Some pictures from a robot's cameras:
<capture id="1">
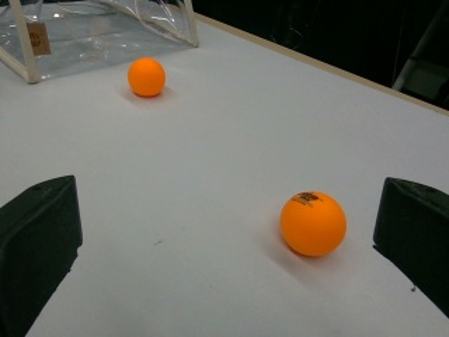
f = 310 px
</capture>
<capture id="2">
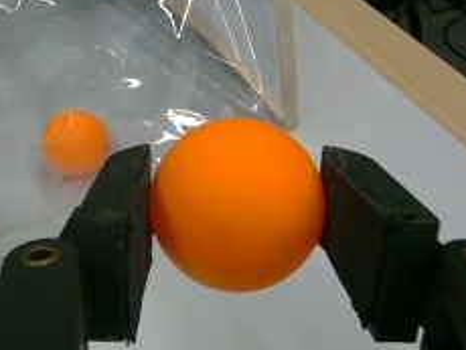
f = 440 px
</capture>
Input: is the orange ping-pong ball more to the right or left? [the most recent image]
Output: left
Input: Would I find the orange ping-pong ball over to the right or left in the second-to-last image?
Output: right
